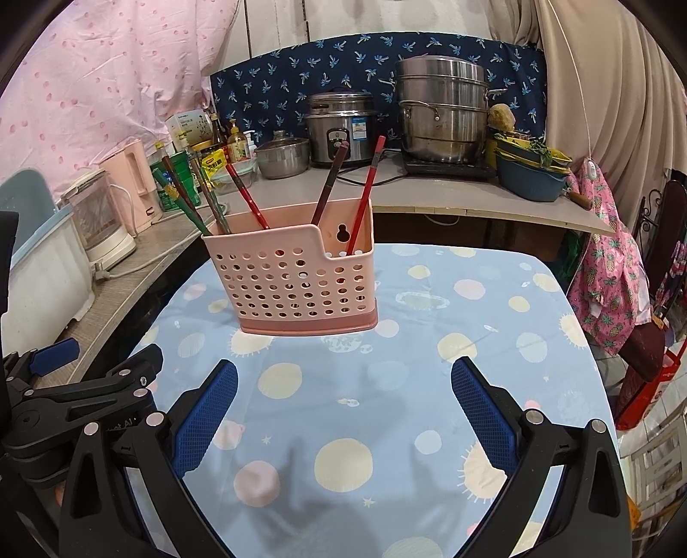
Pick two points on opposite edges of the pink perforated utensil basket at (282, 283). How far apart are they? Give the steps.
True span ≈ 15.9 cm
Edge pixels: (286, 206), (295, 335)
Apparent span = √((295 - 286)² + (335 - 206)²) = 129 px
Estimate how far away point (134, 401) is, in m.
0.076
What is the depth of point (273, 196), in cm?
66.7
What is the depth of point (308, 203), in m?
0.292
